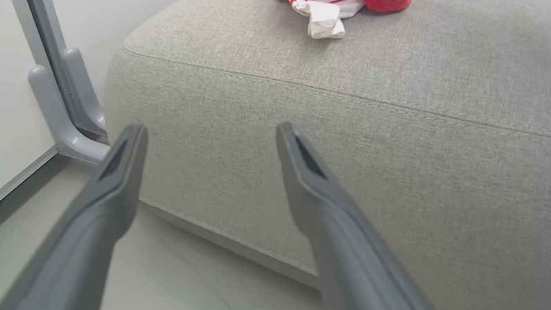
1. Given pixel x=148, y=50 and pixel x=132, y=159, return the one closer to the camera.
pixel x=132, y=159
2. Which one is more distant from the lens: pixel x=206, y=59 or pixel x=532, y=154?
pixel x=206, y=59
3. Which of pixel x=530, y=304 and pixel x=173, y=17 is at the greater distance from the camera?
pixel x=173, y=17
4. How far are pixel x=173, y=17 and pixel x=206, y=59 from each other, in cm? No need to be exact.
11cm
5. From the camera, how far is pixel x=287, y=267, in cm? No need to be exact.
44cm
